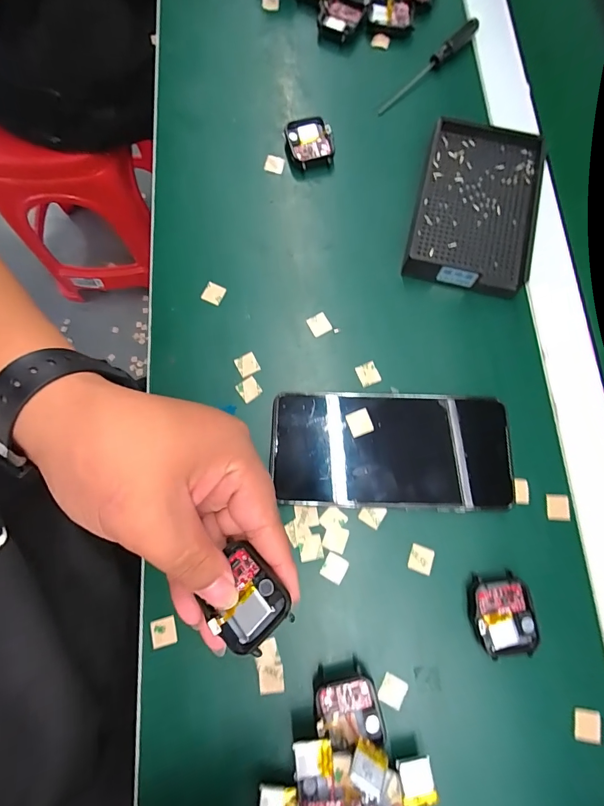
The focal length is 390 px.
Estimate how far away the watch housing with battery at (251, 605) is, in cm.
18.8
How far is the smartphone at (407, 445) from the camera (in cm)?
27.3
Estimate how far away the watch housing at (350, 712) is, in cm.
23.7
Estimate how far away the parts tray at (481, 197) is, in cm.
31.4
